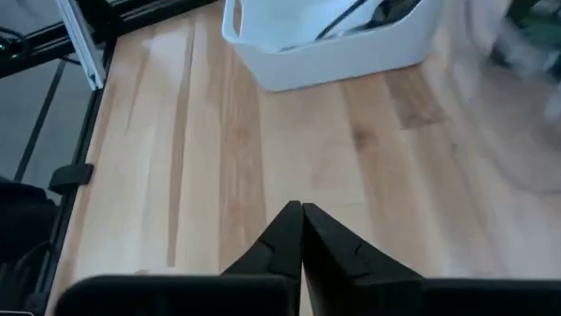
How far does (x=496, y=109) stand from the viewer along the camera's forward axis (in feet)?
0.838

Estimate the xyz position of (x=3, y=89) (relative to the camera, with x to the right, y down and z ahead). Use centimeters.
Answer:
(-203.1, -50.4, 217.0)

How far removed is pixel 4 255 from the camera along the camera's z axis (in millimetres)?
632

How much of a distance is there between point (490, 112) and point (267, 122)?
0.651ft

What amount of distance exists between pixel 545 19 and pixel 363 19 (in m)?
0.162

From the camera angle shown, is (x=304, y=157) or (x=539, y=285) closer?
(x=539, y=285)

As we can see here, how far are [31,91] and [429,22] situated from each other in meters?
2.593

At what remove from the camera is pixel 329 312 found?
70mm

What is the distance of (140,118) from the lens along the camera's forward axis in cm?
37.8

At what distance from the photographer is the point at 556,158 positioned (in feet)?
0.737

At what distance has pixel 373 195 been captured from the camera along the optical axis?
0.251 metres

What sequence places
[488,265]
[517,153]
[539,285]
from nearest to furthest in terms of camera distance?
[539,285]
[488,265]
[517,153]

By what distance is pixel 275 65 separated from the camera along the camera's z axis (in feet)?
0.958

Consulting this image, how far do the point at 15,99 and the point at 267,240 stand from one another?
2.732 metres

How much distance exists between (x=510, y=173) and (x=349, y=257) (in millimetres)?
228

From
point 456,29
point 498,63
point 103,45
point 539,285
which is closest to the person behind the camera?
point 539,285

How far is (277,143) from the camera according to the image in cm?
30.2

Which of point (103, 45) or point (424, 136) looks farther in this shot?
point (103, 45)

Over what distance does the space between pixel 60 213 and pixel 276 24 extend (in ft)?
1.118

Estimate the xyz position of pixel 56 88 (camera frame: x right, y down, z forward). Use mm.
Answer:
(-1481, -461, 1965)

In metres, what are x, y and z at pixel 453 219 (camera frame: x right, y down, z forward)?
(0.129, 0.046, 0.226)

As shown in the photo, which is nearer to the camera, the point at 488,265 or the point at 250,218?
the point at 488,265

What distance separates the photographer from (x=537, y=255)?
202mm
